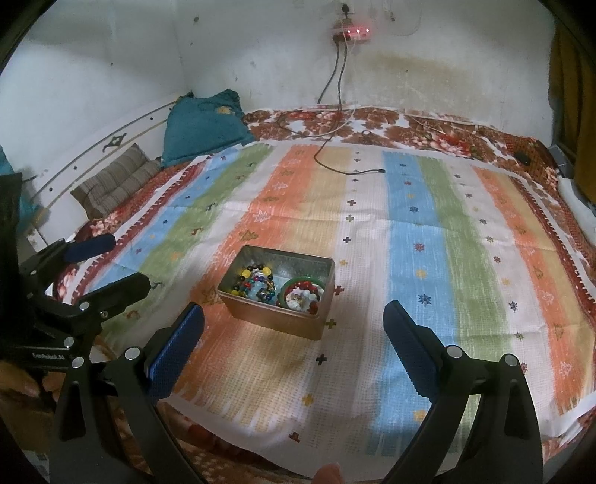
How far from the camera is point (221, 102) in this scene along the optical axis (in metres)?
1.017

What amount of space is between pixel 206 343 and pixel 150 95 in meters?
1.253

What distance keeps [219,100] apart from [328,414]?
1.345 metres

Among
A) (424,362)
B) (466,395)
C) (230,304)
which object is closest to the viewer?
(466,395)

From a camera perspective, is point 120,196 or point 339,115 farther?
point 339,115

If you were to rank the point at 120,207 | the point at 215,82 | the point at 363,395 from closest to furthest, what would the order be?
1. the point at 363,395
2. the point at 120,207
3. the point at 215,82

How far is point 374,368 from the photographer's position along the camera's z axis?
24.4 cm

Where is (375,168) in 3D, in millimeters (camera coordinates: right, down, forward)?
(225, -216, 605)

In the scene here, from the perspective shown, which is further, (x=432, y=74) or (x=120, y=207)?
(x=432, y=74)

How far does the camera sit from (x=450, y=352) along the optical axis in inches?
2.56

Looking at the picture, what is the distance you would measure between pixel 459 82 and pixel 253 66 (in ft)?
3.346

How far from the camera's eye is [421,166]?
23.81 inches

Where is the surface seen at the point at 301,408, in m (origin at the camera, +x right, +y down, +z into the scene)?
(0.006, 0.190, 0.214)

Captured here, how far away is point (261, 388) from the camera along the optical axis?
0.776ft

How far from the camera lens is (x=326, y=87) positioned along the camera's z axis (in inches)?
35.83

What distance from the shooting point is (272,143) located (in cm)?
81.7

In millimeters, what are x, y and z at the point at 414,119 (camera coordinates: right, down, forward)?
(517, -547, 802)

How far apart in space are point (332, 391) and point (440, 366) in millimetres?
212

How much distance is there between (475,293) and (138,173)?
1.107 meters

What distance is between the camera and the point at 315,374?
0.816 feet

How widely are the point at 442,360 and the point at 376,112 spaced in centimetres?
106.7

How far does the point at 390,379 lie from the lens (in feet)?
0.754

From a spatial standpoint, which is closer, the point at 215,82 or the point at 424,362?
the point at 424,362
